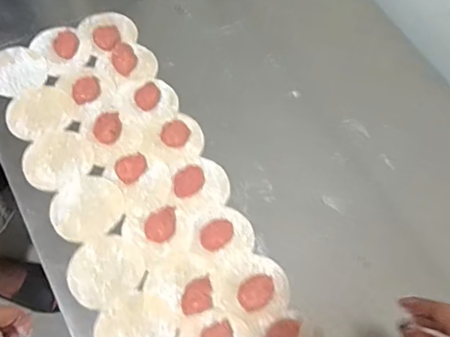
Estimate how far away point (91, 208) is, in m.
0.580
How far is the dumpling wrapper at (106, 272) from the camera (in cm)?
54.6
